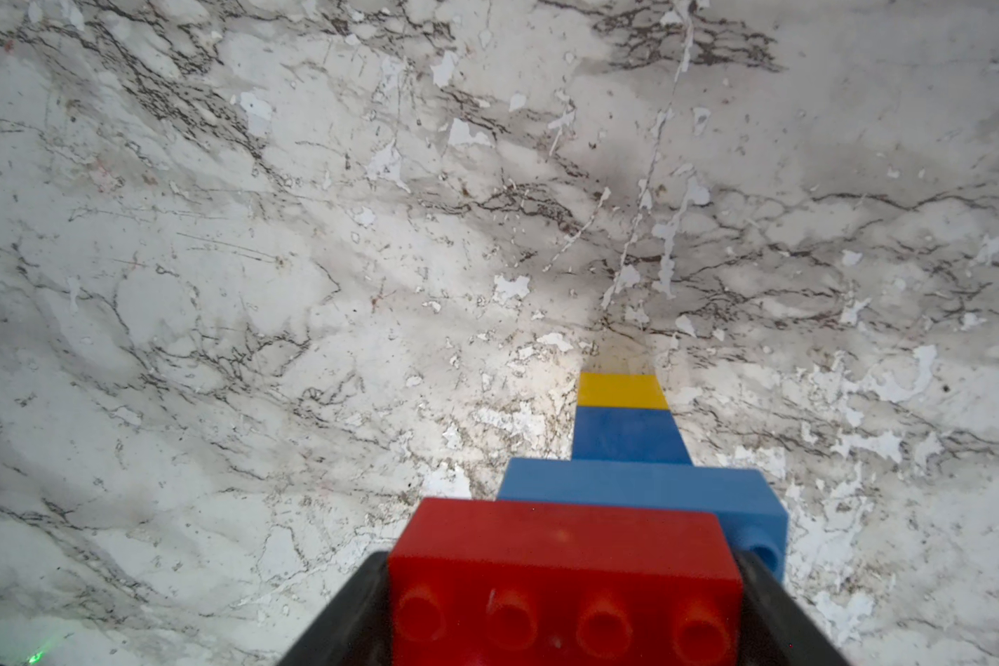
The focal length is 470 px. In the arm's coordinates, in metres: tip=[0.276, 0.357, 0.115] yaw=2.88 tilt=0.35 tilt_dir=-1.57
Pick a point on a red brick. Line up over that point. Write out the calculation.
Red brick: pixel (563, 552)
Where the gripper would land: (550, 583)
Gap right in the image: about 0.003 m
Gap up in the image: about 0.015 m
Image right, in the arm's axes = (cos(yaw), sin(yaw)) = (cos(2.88), sin(2.88)) = (-0.966, 0.259)
Image up, in the arm's axes = (-sin(yaw), cos(yaw)) = (-0.259, -0.966)
Move = gap right * image right + gap up * image up = 0.003 * (-0.966, 0.259) + 0.015 * (-0.259, -0.966) = (-0.007, -0.014) m
Goal = tip + move = (0.276, 0.357) + (-0.007, -0.014) = (0.269, 0.343) m
Length of the move = sqrt((-0.007)^2 + (-0.014)^2) = 0.016 m
Lined up already (within 0.02 m)? 0.016 < 0.02, so yes
